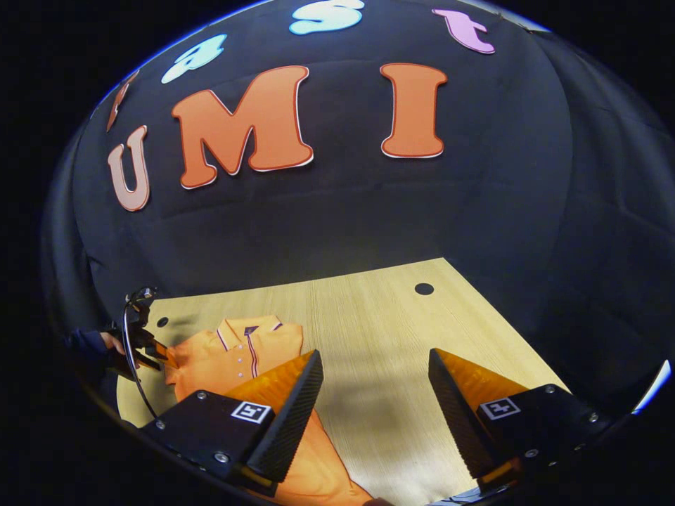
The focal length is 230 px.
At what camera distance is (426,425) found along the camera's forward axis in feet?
0.749

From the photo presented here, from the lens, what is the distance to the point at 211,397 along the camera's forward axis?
0.235ft

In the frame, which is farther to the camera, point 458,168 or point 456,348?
point 458,168

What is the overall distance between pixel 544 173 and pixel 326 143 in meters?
0.608

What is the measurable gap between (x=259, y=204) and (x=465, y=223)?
60.4 cm

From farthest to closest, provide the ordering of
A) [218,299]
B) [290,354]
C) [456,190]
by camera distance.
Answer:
[218,299], [456,190], [290,354]

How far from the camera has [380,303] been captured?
549 mm

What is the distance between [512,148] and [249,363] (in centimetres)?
93.4

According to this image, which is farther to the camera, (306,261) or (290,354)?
(306,261)

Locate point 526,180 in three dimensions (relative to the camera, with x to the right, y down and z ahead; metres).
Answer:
(0.531, -0.249, 0.445)

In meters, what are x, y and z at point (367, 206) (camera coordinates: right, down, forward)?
(0.076, -0.137, 0.576)

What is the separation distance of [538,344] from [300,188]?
1.047 metres

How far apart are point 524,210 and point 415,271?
412 mm

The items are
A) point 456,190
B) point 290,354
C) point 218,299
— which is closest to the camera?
point 290,354

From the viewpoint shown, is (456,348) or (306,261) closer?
(456,348)

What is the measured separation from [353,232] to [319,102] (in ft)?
1.329

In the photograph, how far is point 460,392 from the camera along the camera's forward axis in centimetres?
7.7

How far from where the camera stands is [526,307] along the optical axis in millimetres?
571

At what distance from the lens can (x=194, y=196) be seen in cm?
51.7

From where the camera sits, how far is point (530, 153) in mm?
405

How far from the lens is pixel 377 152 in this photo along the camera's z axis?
0.494 metres

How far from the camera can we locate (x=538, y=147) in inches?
14.72

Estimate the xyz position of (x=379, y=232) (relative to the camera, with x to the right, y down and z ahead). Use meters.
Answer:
(0.117, -0.064, 0.624)
